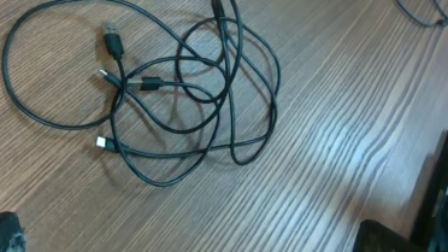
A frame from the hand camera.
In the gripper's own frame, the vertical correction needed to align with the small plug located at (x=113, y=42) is 31 mm down.
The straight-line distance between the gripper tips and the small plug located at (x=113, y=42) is 256 mm.
